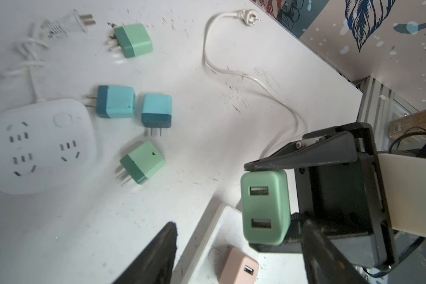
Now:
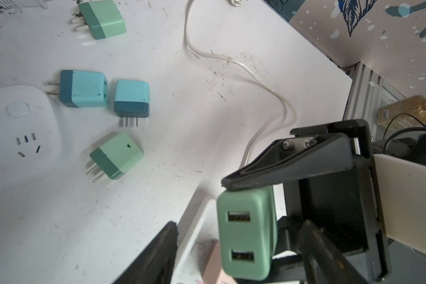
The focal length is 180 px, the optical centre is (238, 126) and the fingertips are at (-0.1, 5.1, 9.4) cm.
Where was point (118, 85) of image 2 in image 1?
[145, 98]
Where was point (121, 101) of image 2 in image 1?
[147, 113]
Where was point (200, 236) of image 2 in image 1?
[216, 241]
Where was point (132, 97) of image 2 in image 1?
[157, 109]
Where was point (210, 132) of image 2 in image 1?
[225, 142]
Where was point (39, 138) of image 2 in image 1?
[79, 145]
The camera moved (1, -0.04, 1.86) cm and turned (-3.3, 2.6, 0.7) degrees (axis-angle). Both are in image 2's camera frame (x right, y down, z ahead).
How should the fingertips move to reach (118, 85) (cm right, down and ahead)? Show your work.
Match in image 1: (145, 98)
Lens distortion: small
Corrected for the turn = (145, 98) rotated by (3.3, -2.6, -0.7) degrees = (133, 88)
Parallax in x = 133 − 118 = 15 px
Pixels from centre = 133 − 238 = -105 px
Depth = (focal length × move right − pixels from centre × move ahead) ÷ parallax = (180 × 1 − (-105) × 1.86) ÷ 15 = (180 − (-195.3)) ÷ 15 = 375.3 ÷ 15 = 25.0 cm
Right of the camera ≈ -16.8 cm
Down from the camera ≈ -5.4 cm
Offset = (right, down, depth) − fingertips = (-16.8, -5.4, 25.0) − (-0.1, 5.1, 9.4) = (-16.7, -10.5, 15.6) cm
Is that point where the fingertips would close? no
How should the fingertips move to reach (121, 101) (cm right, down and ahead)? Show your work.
Match in image 1: (147, 113)
Lens distortion: small
Corrected for the turn = (147, 113) rotated by (3.3, -2.6, -0.7) degrees = (136, 103)
Parallax in x = 136 − 121 = 15 px
Pixels from centre = 136 − 238 = -102 px
Depth = (focal length × move right − pixels from centre × move ahead) ÷ parallax = (180 × 1 − (-102) × 1.86) ÷ 15 = (180 − (-189.72)) ÷ 15 = 369.72 ÷ 15 = 24.6 cm
Right of the camera ≈ -16.1 cm
Down from the camera ≈ -3.2 cm
Offset = (right, down, depth) − fingertips = (-16.1, -3.2, 24.6) − (-0.1, 5.1, 9.4) = (-16.0, -8.3, 15.2) cm
Is that point where the fingertips would close? no
